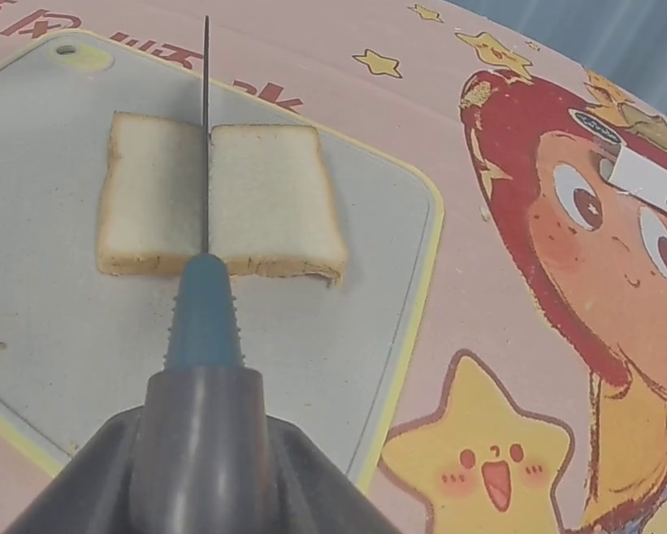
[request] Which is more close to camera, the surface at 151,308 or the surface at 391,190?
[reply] The surface at 151,308.
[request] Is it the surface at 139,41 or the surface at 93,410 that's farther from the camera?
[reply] The surface at 139,41.
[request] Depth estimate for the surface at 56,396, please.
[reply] 11.2 centimeters.
